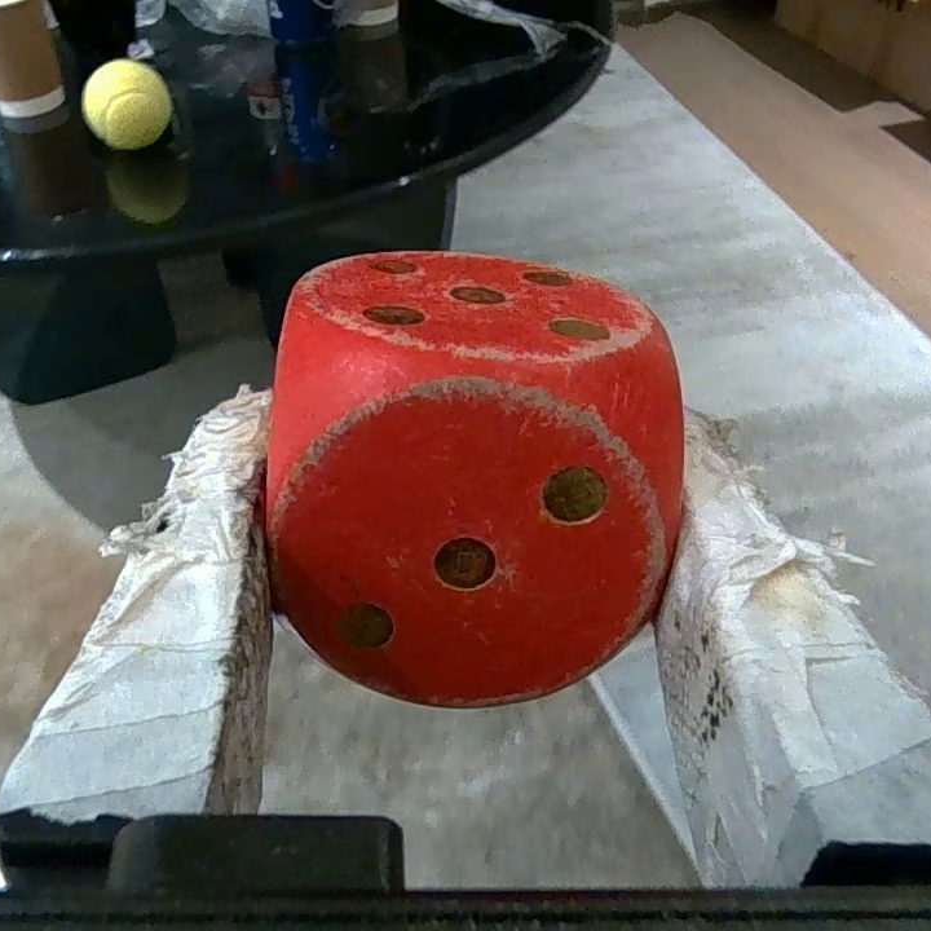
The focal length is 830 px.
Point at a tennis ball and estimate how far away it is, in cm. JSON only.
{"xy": [126, 92], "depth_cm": 61.6}
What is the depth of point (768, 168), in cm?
142.9
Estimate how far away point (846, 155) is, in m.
1.45
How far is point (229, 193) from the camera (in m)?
0.60
